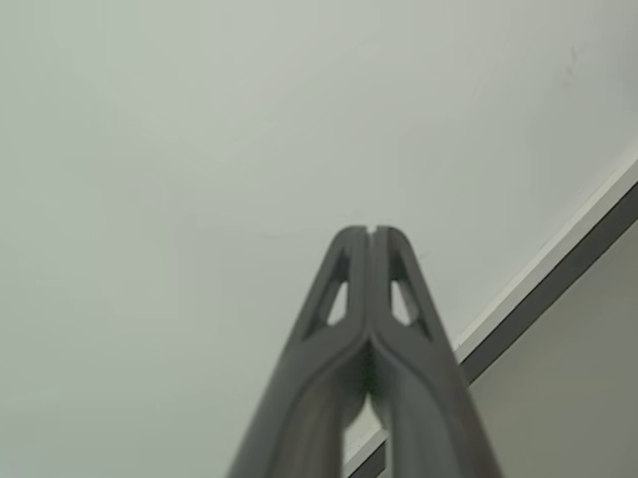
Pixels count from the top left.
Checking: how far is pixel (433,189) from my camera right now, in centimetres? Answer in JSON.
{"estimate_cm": 70.9}
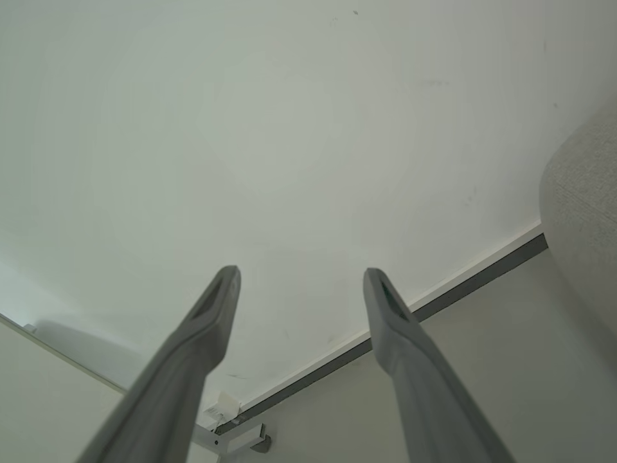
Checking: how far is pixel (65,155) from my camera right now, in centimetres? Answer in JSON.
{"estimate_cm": 64.5}
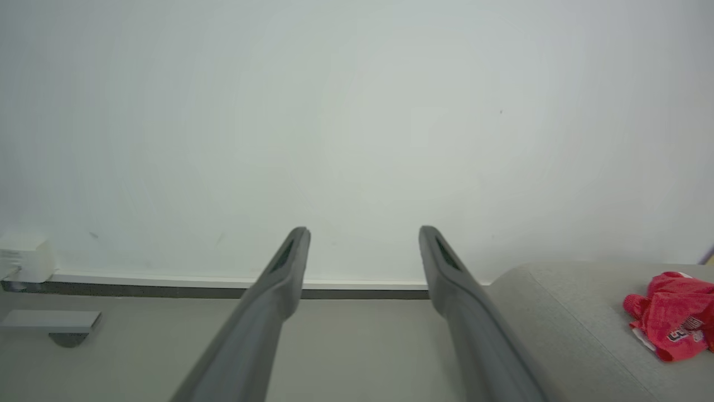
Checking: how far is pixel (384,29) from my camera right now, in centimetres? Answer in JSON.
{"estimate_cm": 50.0}
